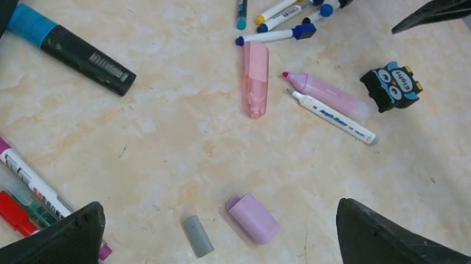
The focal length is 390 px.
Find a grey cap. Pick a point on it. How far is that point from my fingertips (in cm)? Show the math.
Where the fingertips would meet: pixel (222, 209), depth: about 14.9 cm
Grey cap: pixel (198, 240), depth: about 29.4 cm
Forward = object depth - fingertip depth = 29.4 - 14.9 = 14.5 cm
Right of the fingertips: about -1.8 cm
Down from the fingertips: about 4.2 cm
Straight-line distance = sqrt(forward^2 + right^2 + down^2) = sqrt(14.5^2 + (-1.8)^2 + 4.2^2) = 15.2 cm
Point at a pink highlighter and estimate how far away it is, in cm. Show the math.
Pixel: (311, 86)
Opposite edges: (283, 72), (369, 115)
Span in pixels = sqrt((369 - 283)^2 + (115 - 72)^2) = 96 px
Real span: about 10.5 cm
Depth = focal length * real span / span in pixels = 390 * 10.5 / 96 = 42.7 cm
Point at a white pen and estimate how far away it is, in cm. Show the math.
Pixel: (337, 119)
Opposite edges: (287, 90), (376, 142)
Span in pixels = sqrt((376 - 287)^2 + (142 - 90)^2) = 103 px
Real span: about 10.8 cm
Depth = focal length * real span / span in pixels = 390 * 10.8 / 103 = 40.9 cm
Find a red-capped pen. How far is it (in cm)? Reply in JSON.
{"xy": [1, 202], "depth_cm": 24.7}
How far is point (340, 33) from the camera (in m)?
0.476
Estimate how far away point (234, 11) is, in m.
0.420
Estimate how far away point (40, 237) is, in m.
0.104
